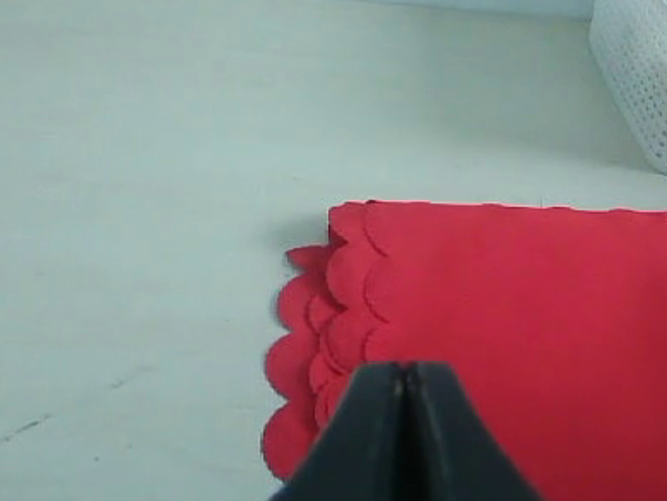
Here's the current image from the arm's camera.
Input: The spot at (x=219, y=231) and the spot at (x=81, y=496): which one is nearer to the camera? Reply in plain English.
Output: Weighing the spot at (x=219, y=231) against the spot at (x=81, y=496) for camera distance, the nearer is the spot at (x=81, y=496).
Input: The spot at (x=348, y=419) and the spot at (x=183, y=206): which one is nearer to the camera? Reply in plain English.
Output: Weighing the spot at (x=348, y=419) against the spot at (x=183, y=206) for camera distance, the nearer is the spot at (x=348, y=419).
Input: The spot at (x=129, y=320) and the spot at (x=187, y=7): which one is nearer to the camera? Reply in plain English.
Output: Weighing the spot at (x=129, y=320) against the spot at (x=187, y=7) for camera distance, the nearer is the spot at (x=129, y=320).
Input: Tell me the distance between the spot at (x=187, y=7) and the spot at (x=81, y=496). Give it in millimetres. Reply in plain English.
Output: Taking depth into account, the spot at (x=187, y=7) and the spot at (x=81, y=496) are 410 millimetres apart.
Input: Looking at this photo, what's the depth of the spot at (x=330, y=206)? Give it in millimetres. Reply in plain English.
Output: The distance from the camera to the spot at (x=330, y=206) is 443 millimetres.
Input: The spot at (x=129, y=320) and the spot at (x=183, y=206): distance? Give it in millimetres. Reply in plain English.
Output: The estimated distance from the spot at (x=183, y=206) to the spot at (x=129, y=320) is 83 millimetres.
